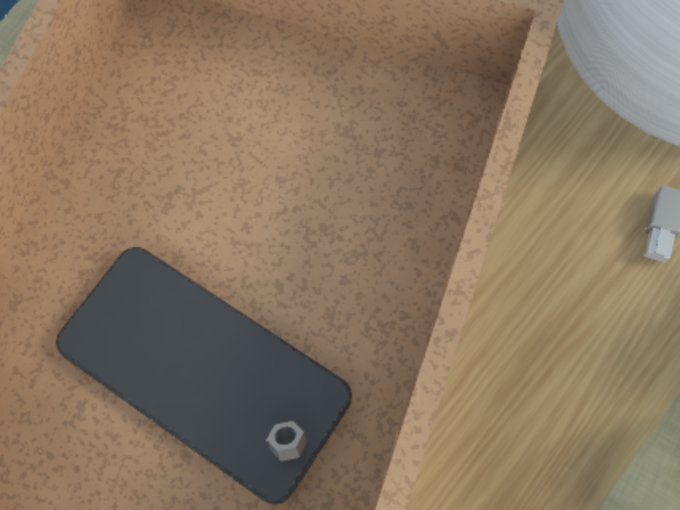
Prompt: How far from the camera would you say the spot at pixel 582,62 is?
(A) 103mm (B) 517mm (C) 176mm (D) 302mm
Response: B

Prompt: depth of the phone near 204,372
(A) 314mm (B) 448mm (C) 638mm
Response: B

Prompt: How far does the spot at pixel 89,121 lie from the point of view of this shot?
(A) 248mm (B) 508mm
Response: B

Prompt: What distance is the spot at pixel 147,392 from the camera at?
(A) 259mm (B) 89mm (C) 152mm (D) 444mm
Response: D

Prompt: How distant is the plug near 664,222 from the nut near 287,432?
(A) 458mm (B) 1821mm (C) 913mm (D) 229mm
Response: D

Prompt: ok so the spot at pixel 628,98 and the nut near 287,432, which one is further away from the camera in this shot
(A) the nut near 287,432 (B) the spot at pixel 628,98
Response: B

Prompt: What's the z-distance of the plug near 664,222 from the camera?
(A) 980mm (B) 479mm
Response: B

